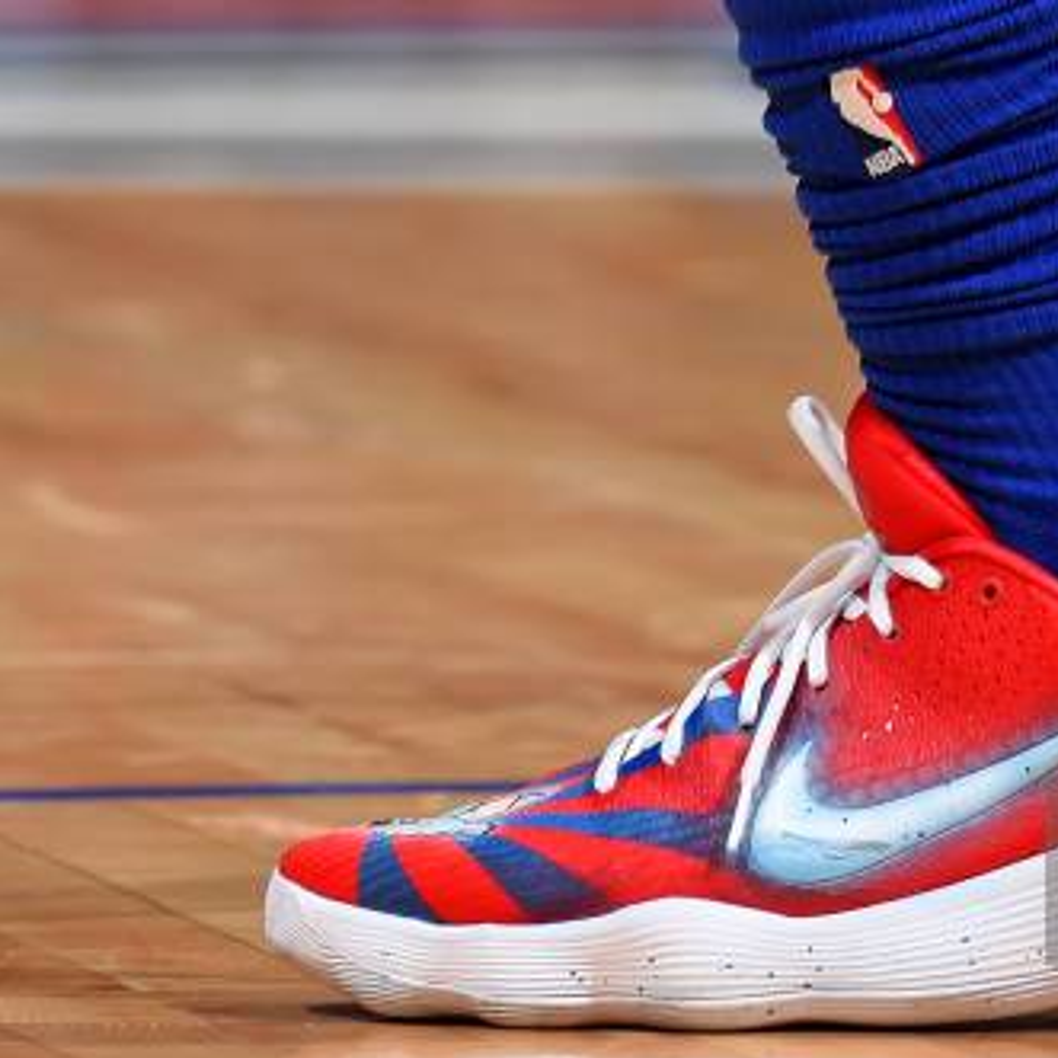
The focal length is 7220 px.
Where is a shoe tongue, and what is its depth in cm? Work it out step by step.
Pixel: (902, 487)
Opposite edges: (851, 413), (944, 538)
Size in the image = √((944 − 851)² + (538 − 413)²) = 156 px
Actual size ≈ 4.0 cm
Depth = focal length × actual size / size in the image = 7220 × 4.0 / 156 = 185.1 cm
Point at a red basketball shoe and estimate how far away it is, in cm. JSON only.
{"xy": [890, 784], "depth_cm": 184.7}
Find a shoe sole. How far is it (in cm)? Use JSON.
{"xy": [794, 960], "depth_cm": 183.5}
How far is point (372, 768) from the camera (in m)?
2.17
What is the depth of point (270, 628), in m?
2.42
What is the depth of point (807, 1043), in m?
1.83
